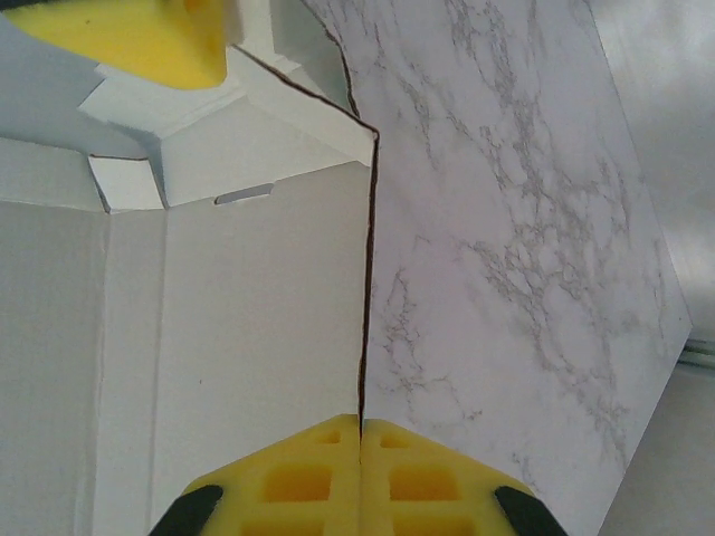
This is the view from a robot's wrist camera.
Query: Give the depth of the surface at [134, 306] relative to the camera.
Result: 20.5 cm
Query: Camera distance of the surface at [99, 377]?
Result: 20.5 cm
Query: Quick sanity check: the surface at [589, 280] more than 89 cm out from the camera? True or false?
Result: False
